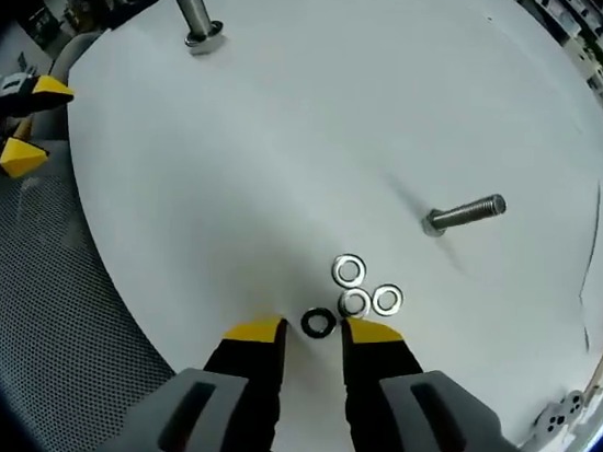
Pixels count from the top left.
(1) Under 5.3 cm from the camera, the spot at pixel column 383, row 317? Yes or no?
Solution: No.
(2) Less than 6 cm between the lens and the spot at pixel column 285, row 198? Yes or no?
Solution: No.
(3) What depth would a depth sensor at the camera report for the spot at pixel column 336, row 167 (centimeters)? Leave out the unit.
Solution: 14
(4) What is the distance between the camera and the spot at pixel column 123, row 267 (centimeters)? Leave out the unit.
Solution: 13
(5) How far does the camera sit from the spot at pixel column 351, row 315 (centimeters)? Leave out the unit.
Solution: 13
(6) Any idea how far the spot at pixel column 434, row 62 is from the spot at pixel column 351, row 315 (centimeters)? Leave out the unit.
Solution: 22
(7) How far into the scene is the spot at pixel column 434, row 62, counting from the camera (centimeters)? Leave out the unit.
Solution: 15
